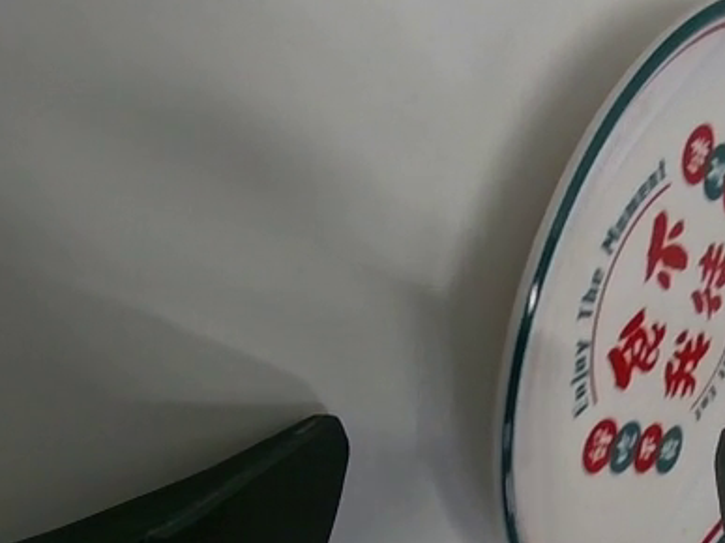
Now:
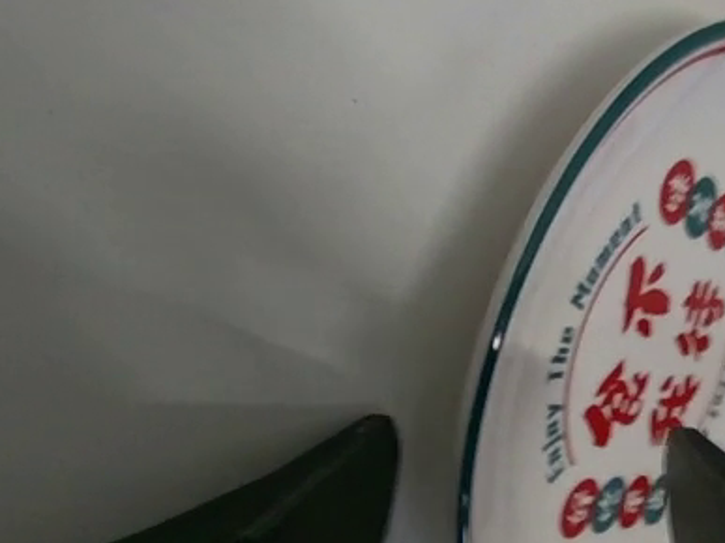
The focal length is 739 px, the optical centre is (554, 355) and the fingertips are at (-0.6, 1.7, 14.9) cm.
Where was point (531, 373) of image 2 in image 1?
[564, 310]
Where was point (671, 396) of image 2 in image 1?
[685, 350]
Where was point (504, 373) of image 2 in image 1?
[542, 312]
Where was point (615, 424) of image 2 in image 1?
[634, 369]
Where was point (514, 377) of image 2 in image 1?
[550, 314]
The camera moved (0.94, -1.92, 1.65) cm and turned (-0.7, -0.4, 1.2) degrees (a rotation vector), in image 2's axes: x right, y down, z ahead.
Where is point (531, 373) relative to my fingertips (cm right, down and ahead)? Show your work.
In image 1: (564, 310)
Lens distortion: small
With the camera's turn undone = (564, 310) rotated by (0.7, 0.4, -1.2) degrees = (568, 301)
Parallax in y = 301 - 373 = -72 px
Pixels from centre = 301 - 355 = -54 px
Depth = (focal length × move down - pixels from centre × move ahead) / parallax = (739 × (-1.92) - (-54) × 1.65) / (-72) = (-1418.88 - (-89.1)) / (-72) = -1329.78 / (-72) = 18.5 cm
Right of the camera = (x - centre x) × depth / focal length = (531 - 554) × 18.5 / 739 = -0.6 cm
Down from the camera = (y - centre y) × depth / focal length = (373 - 355) × 18.5 / 739 = 0.5 cm
From the fingertips = (right, down, depth) - fingertips = (-0.6, 0.5, 18.5) - (-0.6, 1.7, 14.9) = (0.0, -1.2, 3.6) cm
Would closing now pinch that exact spot? no
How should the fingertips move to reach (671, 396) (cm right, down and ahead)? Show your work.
In image 1: (685, 350)
Lens distortion: small
With the camera's turn undone = (685, 350) rotated by (0.7, 0.4, -1.2) degrees = (690, 338)
Parallax in y = 338 - 396 = -58 px
Pixels from centre = 338 - 355 = -17 px
Depth = (focal length × move down - pixels from centre × move ahead) / parallax = (739 × (-1.92) - (-17) × 1.65) / (-58) = (-1418.88 - (-28.05)) / (-58) = -1390.83 / (-58) = 24.0 cm
Right of the camera = (x - centre x) × depth / focal length = (671 - 554) × 24.0 / 739 = 3.8 cm
Down from the camera = (y - centre y) × depth / focal length = (396 - 355) × 24.0 / 739 = 1.3 cm
From the fingertips = (right, down, depth) - fingertips = (3.8, 1.3, 24.0) - (-0.6, 1.7, 14.9) = (4.4, -0.4, 9.1) cm
Would closing now pinch that exact spot? no
